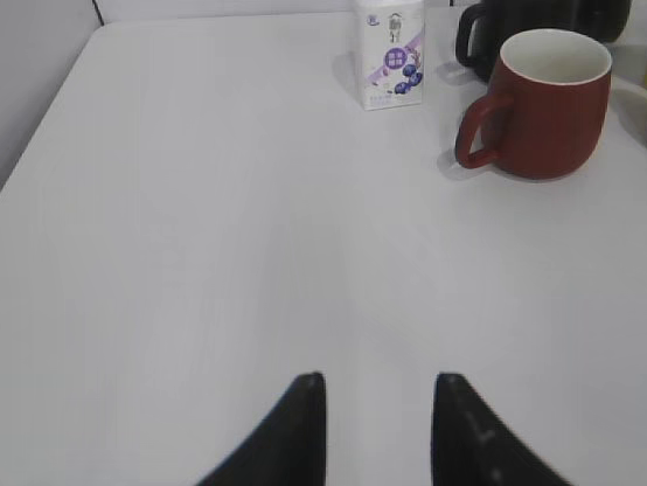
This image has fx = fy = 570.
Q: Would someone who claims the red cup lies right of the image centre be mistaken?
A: no
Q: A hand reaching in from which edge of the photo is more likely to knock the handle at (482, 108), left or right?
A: right
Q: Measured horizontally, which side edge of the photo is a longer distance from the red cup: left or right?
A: left
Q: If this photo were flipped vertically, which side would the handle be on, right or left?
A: right
